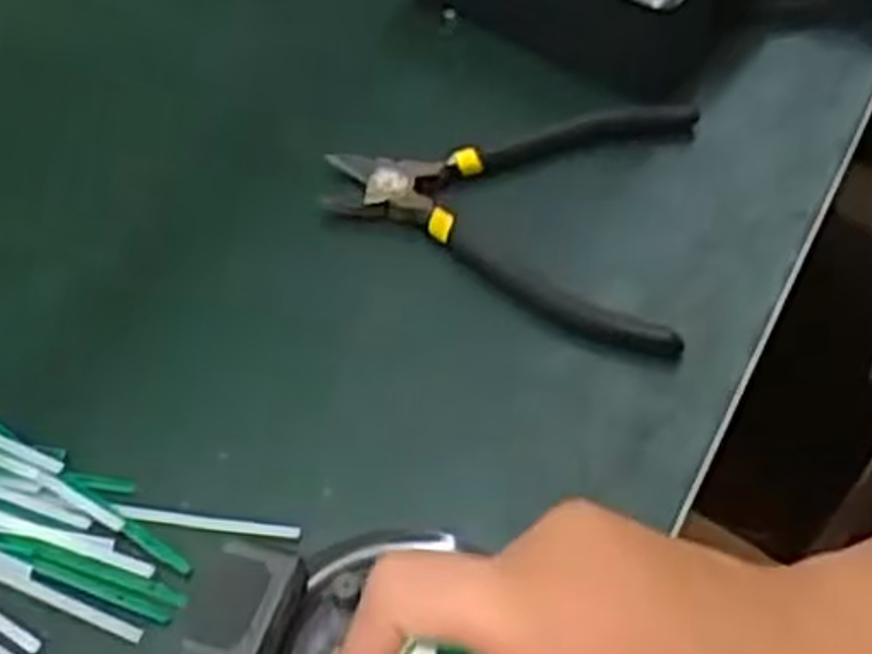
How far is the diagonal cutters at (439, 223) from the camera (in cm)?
46.7
